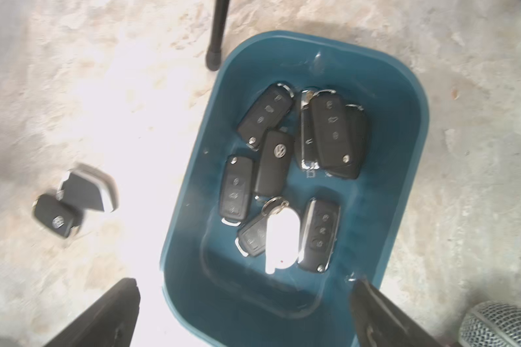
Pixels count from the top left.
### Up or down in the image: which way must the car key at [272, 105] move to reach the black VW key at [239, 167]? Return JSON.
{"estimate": "down"}

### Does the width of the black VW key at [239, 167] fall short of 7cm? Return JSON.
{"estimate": true}

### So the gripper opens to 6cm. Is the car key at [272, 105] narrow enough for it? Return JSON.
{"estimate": true}

